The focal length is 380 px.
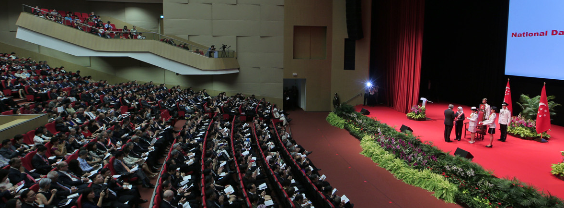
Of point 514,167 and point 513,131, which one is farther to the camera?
point 513,131

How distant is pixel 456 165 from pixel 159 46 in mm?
15619

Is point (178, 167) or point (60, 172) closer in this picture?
point (60, 172)

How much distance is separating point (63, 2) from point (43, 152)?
17626 mm

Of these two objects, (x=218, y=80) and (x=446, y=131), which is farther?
(x=218, y=80)

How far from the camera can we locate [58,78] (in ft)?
55.4

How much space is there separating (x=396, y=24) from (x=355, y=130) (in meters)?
6.87

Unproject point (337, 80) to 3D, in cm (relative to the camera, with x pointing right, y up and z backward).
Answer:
(320, 132, -2164)

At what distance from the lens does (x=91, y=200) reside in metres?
5.96

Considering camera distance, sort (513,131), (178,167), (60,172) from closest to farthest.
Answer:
(60,172), (178,167), (513,131)

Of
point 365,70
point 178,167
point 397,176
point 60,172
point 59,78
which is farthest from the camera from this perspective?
point 365,70

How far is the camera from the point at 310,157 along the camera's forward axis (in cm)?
1203

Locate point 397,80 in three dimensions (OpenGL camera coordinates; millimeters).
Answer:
(5565, 1103, -17934)

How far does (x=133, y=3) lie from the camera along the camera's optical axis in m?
23.2

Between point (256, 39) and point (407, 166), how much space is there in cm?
1411

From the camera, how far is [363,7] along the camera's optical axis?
2063 centimetres

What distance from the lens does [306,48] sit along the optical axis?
882 inches

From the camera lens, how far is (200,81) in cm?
2202

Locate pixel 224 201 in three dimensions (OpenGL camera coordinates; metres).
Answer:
(-0.99, -1.69, -6.62)

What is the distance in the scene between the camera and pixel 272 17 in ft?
71.3

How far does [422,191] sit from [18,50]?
22129 mm

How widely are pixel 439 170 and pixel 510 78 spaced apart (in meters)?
8.64

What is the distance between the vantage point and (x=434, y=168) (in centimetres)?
889
